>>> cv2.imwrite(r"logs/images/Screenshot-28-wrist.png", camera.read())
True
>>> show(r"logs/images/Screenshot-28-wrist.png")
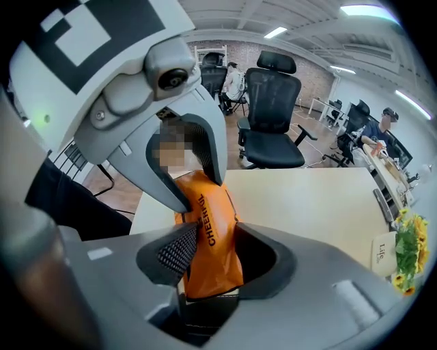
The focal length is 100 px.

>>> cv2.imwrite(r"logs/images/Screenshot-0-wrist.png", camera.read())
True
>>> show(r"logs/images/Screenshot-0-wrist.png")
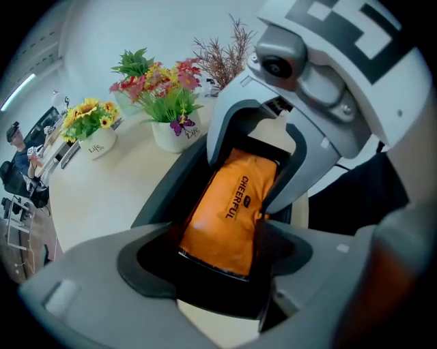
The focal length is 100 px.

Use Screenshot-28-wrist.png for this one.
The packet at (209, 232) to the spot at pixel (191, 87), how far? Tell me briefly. Roughly 14.3cm.
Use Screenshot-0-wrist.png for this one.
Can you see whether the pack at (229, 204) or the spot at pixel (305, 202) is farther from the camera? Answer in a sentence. The spot at pixel (305, 202) is farther.
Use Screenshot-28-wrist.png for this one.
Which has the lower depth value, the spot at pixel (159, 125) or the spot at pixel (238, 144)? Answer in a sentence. The spot at pixel (159, 125) is closer.
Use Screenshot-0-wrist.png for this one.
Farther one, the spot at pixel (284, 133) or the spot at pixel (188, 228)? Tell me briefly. Looks like the spot at pixel (284, 133).
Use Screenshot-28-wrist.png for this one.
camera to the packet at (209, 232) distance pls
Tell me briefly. 8.4cm, roughly.
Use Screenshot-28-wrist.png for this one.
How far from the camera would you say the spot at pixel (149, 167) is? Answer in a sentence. I'd say 9.3cm.
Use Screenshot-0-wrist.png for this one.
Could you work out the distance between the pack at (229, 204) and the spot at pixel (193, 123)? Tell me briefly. Roughly 15.8cm.
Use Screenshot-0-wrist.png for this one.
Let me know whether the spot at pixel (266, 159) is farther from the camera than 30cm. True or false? false
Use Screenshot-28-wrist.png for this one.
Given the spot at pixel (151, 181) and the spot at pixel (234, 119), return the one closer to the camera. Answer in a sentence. I'd say the spot at pixel (151, 181).
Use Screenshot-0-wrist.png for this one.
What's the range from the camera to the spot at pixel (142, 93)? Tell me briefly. 12.5cm, roughly.
